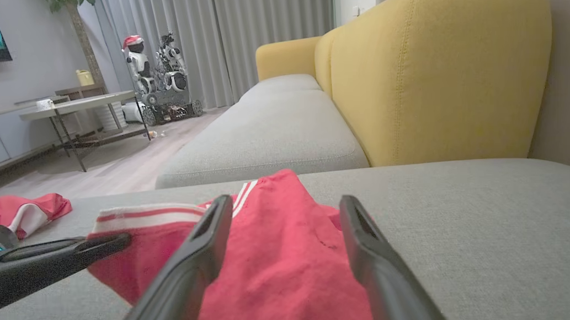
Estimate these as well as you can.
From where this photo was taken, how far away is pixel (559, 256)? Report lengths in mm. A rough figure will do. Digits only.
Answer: 233
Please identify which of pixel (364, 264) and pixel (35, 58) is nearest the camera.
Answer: pixel (364, 264)
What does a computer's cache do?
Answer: Stores frequently used data for quick access
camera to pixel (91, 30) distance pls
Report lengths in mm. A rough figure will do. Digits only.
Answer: 3350
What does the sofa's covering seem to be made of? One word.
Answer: Fabric
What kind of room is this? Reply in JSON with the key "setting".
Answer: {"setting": "living room"}
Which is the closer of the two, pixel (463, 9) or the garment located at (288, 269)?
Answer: garment located at (288, 269)
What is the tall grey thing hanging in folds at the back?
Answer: It is a curtain.
